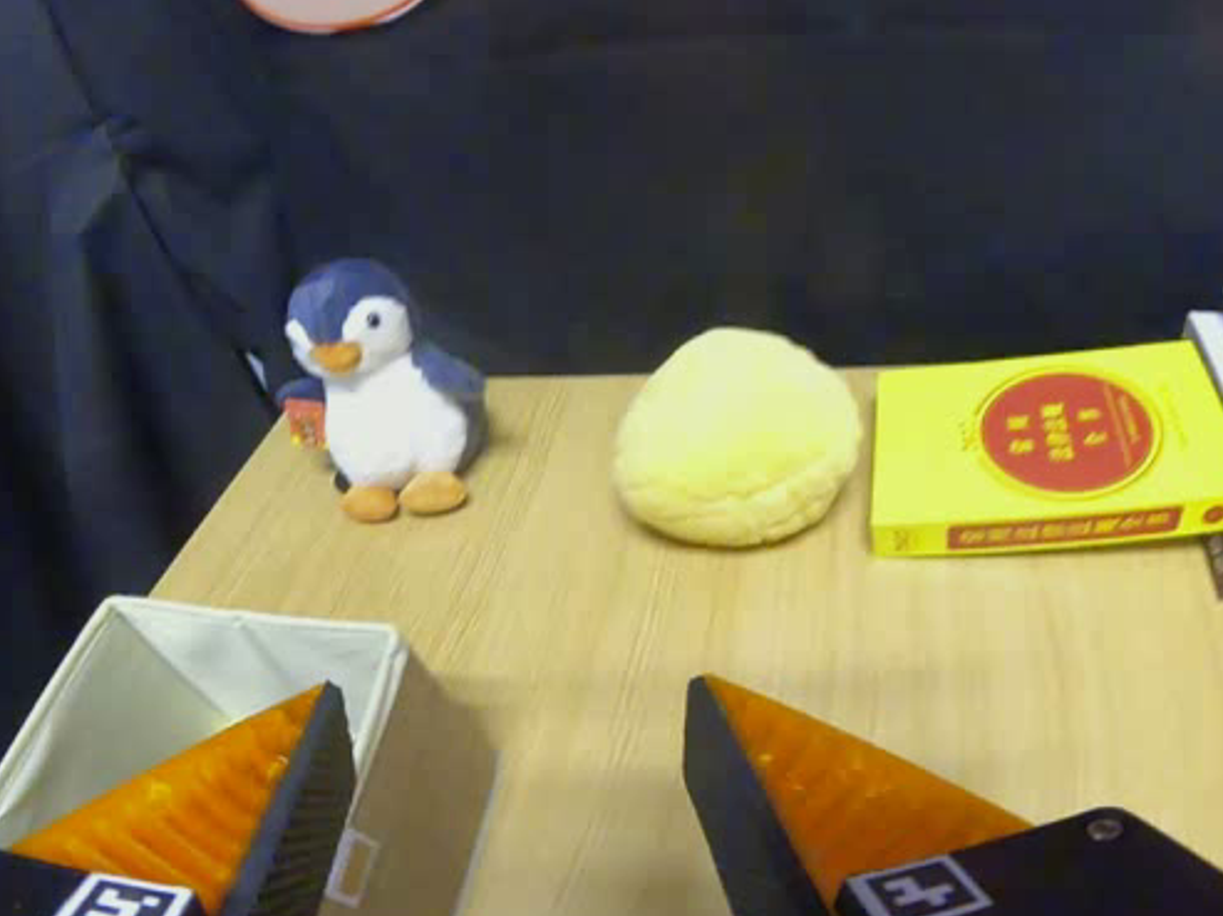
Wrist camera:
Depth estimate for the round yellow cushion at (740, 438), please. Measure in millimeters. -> About 492 mm from the camera.
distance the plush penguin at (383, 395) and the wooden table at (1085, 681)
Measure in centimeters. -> Straight line: 54.6 cm.
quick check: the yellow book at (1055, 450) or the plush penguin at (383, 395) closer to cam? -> The yellow book.
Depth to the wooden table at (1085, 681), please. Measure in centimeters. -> Looks like 35.7 cm.
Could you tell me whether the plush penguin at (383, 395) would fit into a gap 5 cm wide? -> no
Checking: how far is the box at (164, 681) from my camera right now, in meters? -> Depth: 0.428 m.
